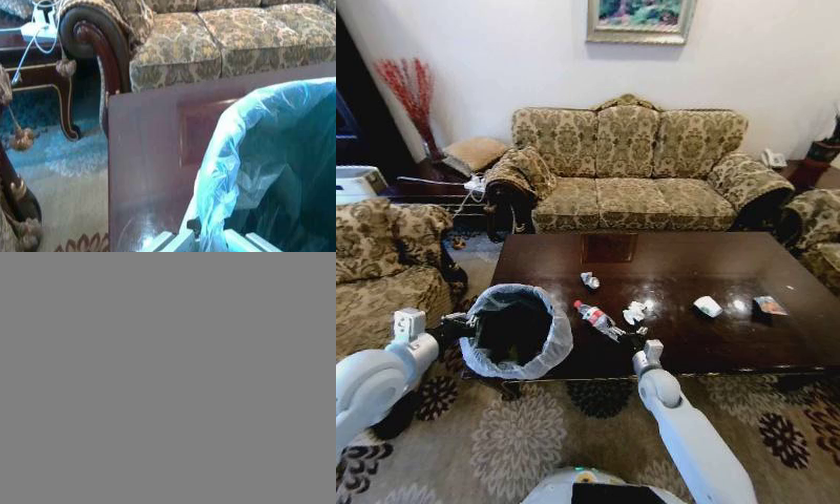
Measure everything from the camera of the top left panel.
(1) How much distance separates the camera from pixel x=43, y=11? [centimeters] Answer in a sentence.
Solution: In camera coordinates, pixel x=43, y=11 has a depth of 136.5 cm.
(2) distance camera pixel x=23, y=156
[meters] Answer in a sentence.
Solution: The camera sees pixel x=23, y=156 at a depth of 1.537 m.
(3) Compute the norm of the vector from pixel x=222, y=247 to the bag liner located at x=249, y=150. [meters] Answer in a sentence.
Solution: The bag liner located at x=249, y=150 lies at a distance from pixel x=222, y=247 of about 0.087 m.
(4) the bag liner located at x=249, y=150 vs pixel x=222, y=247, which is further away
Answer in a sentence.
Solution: Looking at the bag liner located at x=249, y=150 and pixel x=222, y=247, the one further back is the bag liner located at x=249, y=150.
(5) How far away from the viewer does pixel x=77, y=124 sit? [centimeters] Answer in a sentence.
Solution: Pixel x=77, y=124 sits 168.7 cm from the camera.
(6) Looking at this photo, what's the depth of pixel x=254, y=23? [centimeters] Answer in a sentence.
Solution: From the viewpoint of this photo, pixel x=254, y=23 is 156.4 cm away.
